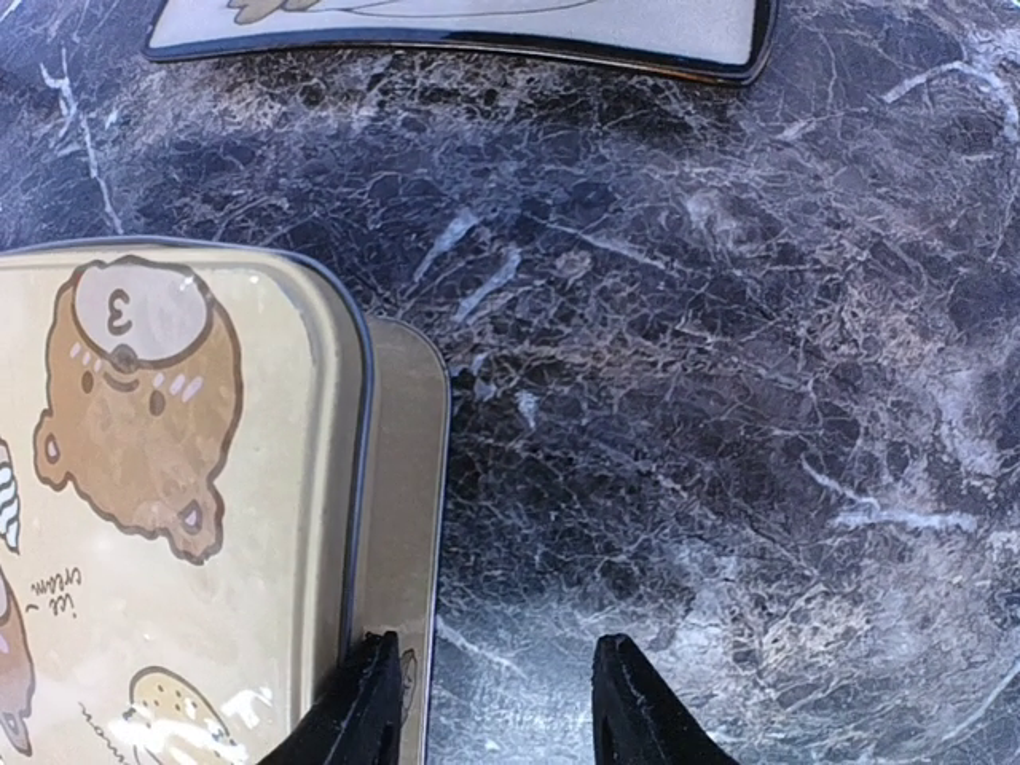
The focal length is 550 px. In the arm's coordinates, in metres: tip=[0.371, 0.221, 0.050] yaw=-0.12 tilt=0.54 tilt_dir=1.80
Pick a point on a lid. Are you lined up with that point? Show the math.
Lid: pixel (185, 386)
Going straight down, the gripper lands at: (527, 599)
Gap right in the image: about -0.049 m
Gap up in the image: about 0.052 m
Image right, in the arm's axes = (cos(yaw), sin(yaw)) = (cos(-0.12), sin(-0.12)) = (0.993, -0.120)
Image up, in the arm's axes = (-sin(yaw), cos(yaw)) = (0.120, 0.993)
Move = gap right * image right + gap up * image up = -0.049 * (0.993, -0.120) + 0.052 * (0.120, 0.993) = (-0.042, 0.058) m
New position = tip + move = (0.371, 0.221) + (-0.042, 0.058) = (0.329, 0.279) m
Length of the move = sqrt((-0.042)^2 + 0.058^2) = 0.072 m
Lined up (within 0.02 m)? 0.072 >= 0.02, so no
